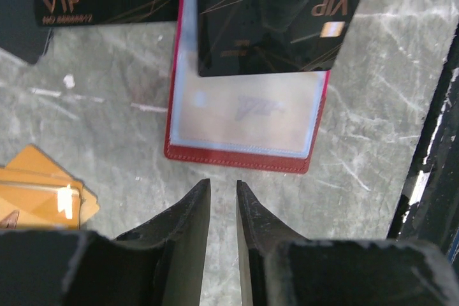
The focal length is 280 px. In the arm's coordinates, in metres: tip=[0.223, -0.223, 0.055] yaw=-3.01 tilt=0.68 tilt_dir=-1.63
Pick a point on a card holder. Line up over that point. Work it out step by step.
Card holder: at (239, 159)
Where the gripper would land: (216, 166)
Error right in the image ≈ 0.016 m
Error up in the image ≈ 0.005 m
Image right, in the arm's axes = (cos(yaw), sin(yaw)) = (cos(-3.01), sin(-3.01)) = (-0.991, -0.131)
Image up, in the arm's axes = (-sin(yaw), cos(yaw)) = (0.131, -0.991)
Move = error right × image right + error up × image up = 0.016 × (-0.991, -0.131) + 0.005 × (0.131, -0.991) = (-0.015, -0.007) m
New position = tip + move = (0.223, -0.223) + (-0.015, -0.007) = (0.208, -0.230) m
Distance to move = √((-0.015)² + (-0.007)²) = 0.017 m
Lined up already (within 0.02 m)? 0.017 < 0.02, so yes
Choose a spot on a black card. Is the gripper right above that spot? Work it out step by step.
Black card: at (264, 32)
Where the gripper would land: (216, 166)
Error right in the image ≈ 0.023 m
Error up in the image ≈ 0.081 m
Image right, in the arm's axes = (cos(yaw), sin(yaw)) = (cos(-3.01), sin(-3.01)) = (-0.991, -0.131)
Image up, in the arm's axes = (-sin(yaw), cos(yaw)) = (0.131, -0.991)
Move = error right × image right + error up × image up = 0.023 × (-0.991, -0.131) + 0.081 × (0.131, -0.991) = (-0.012, -0.083) m
New position = tip + move = (0.223, -0.223) + (-0.012, -0.083) = (0.211, -0.306) m
Distance to move = √((-0.012)² + (-0.083)²) = 0.084 m
Lined up (within 0.02 m)? 0.084 ≥ 0.02, so no
